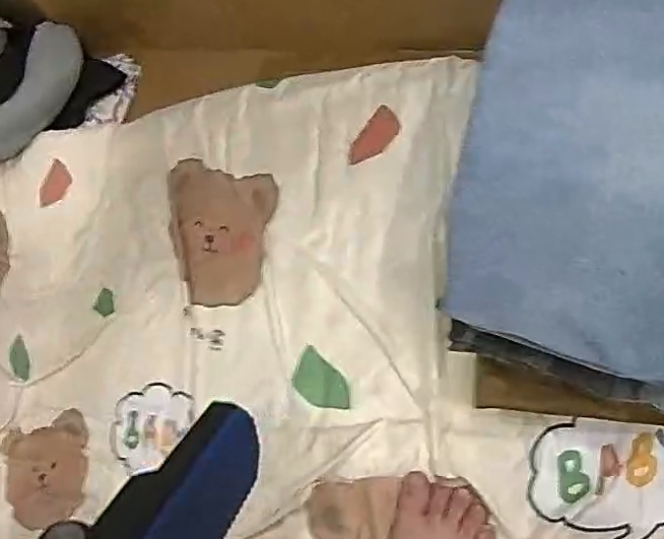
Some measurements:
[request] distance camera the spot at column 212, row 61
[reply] It's roughly 94.3cm from the lens.
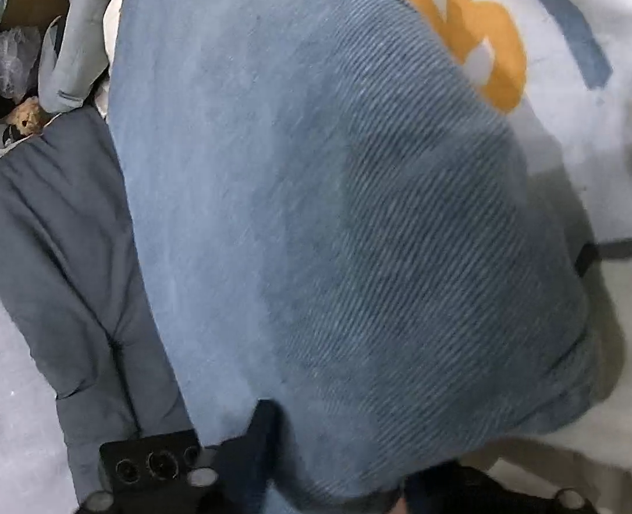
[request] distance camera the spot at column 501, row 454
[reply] It's roughly 10.5cm from the lens.
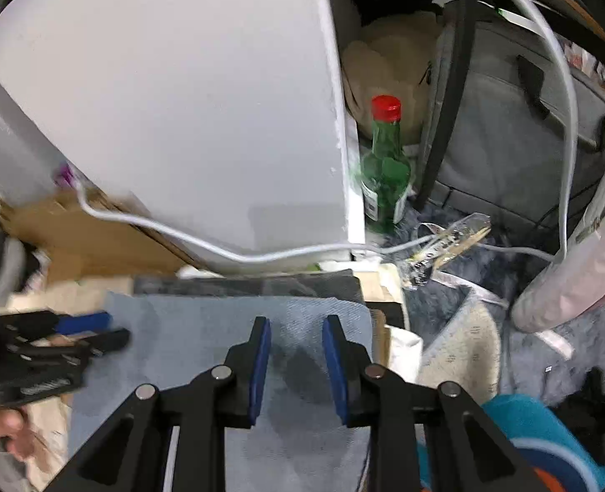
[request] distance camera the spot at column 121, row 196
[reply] It's roughly 20.0cm from the lens.
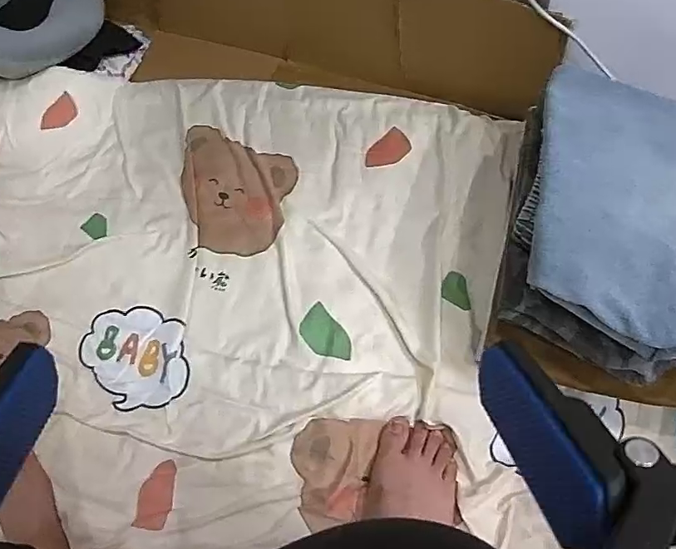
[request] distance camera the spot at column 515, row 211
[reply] It's roughly 55.9cm from the lens.
